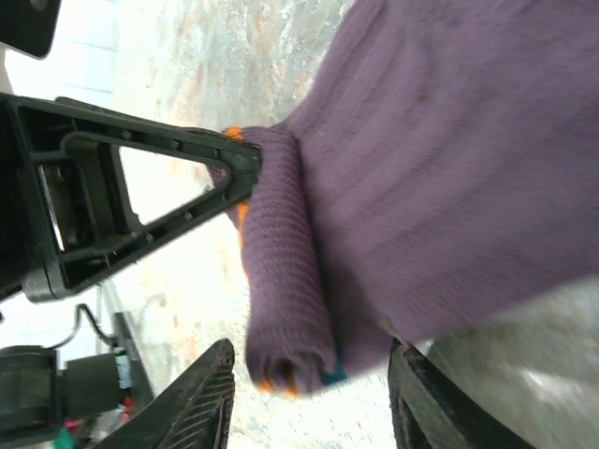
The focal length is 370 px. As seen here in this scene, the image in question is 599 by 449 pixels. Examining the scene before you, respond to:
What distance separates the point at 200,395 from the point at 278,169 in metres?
0.08

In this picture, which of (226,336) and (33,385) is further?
(33,385)

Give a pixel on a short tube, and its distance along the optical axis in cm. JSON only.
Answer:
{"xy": [286, 281], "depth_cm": 10.6}

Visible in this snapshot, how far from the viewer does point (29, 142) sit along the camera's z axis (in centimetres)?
10.8

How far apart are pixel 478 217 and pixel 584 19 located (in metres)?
0.04

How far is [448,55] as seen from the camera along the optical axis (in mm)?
89

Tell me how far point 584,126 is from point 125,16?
526 mm

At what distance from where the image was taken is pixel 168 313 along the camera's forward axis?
303mm

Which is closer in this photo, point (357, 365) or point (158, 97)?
point (357, 365)

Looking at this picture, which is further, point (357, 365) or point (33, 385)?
point (33, 385)

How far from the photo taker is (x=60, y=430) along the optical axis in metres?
0.35

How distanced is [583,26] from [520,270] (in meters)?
0.05

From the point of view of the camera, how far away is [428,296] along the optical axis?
94 mm

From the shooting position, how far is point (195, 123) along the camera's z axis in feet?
0.80

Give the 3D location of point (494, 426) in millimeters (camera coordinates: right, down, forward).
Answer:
(29, 31, 55)

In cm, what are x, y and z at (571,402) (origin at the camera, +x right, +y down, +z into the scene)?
(5.2, 3.4, 7.0)

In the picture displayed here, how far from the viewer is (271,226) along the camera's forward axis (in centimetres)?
11.5

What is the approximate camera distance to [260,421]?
174 millimetres
